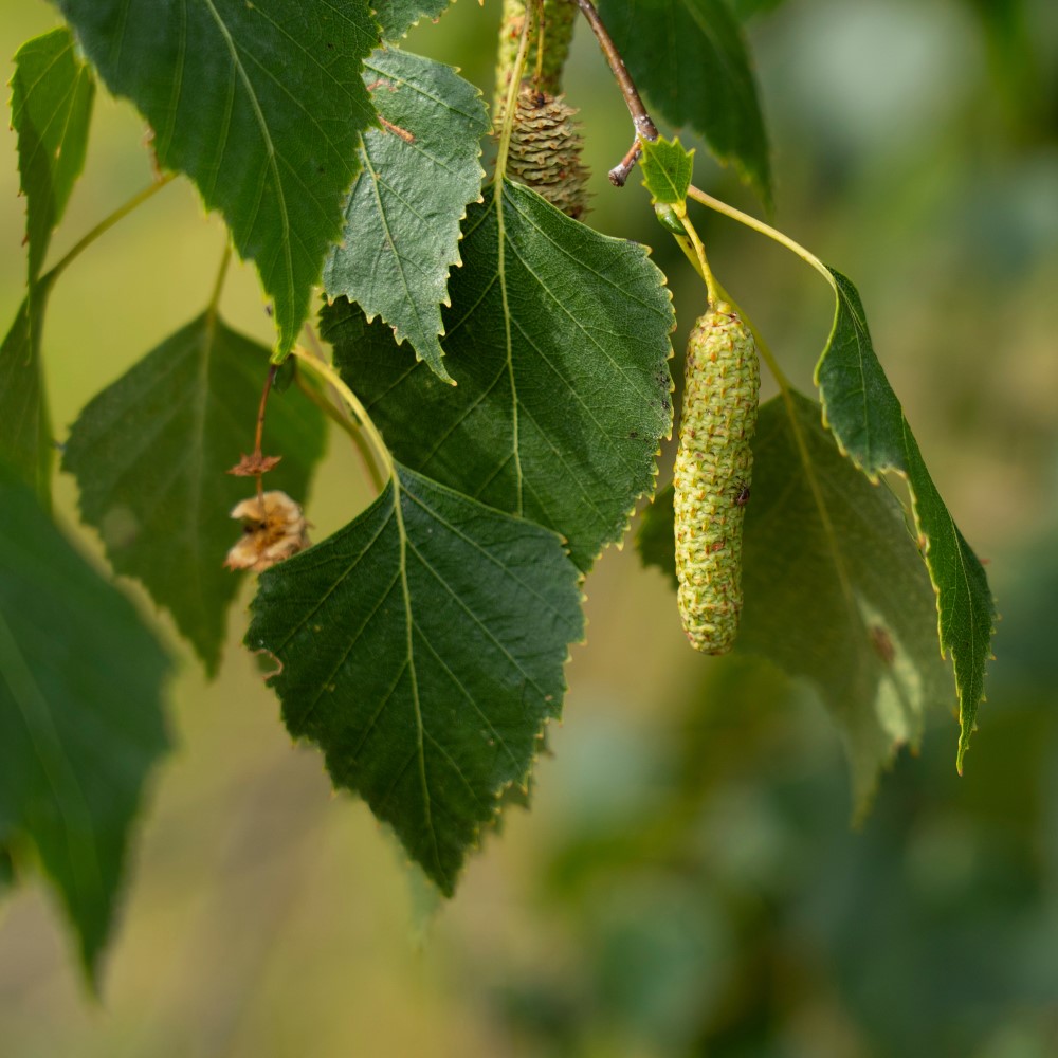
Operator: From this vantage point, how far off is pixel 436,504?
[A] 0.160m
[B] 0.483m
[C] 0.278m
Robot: [A]
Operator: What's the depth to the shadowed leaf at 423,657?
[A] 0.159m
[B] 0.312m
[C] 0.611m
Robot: [A]
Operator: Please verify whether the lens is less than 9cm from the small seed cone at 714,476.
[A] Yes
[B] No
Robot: [B]
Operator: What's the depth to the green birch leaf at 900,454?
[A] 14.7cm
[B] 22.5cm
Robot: [A]
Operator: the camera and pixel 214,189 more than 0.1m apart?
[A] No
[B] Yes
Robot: [B]
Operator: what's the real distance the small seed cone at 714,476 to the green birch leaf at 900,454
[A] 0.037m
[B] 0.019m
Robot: [B]
